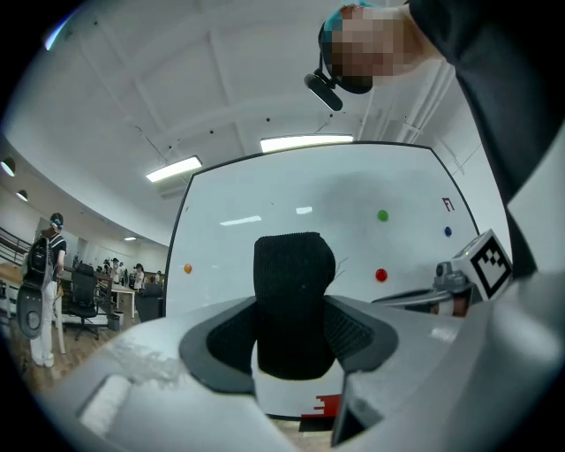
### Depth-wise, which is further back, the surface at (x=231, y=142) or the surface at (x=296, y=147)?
surface at (x=231, y=142)

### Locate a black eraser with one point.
(x=293, y=292)

